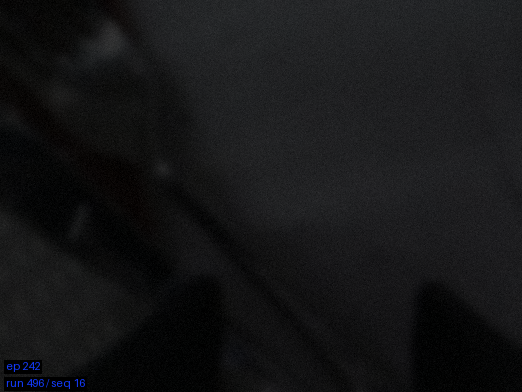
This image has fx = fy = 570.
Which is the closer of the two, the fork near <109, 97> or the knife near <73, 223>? The knife.
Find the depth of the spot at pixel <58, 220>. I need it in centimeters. 12.3 cm.
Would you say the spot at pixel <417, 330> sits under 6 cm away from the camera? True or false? False.
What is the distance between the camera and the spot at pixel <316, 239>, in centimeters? 15.6 cm.
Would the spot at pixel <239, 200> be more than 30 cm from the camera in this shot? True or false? False.
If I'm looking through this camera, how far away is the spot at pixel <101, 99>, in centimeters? 14.4 cm.
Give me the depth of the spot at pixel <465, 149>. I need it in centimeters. 14.4 cm.
